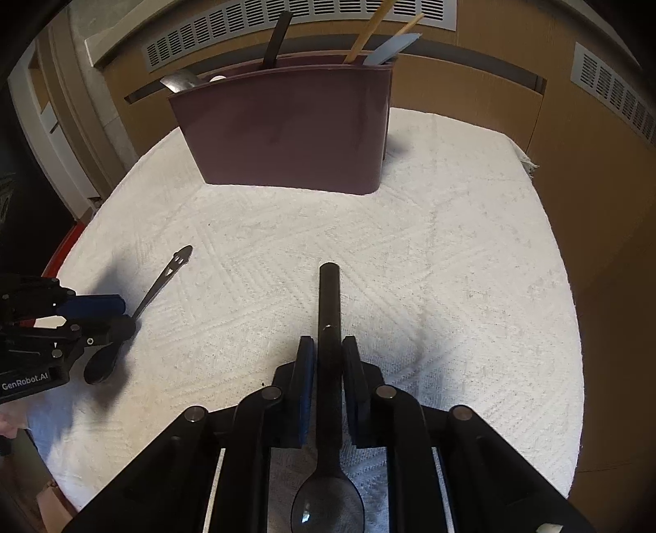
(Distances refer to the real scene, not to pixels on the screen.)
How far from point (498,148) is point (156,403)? 43.0 cm.
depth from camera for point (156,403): 11.5 cm.
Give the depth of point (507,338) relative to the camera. 12.1 cm.
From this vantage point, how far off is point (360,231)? 17.3 cm.
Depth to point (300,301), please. 14.7 cm.
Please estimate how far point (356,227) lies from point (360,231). 0.5 cm.
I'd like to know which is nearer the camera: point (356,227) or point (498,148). Point (356,227).
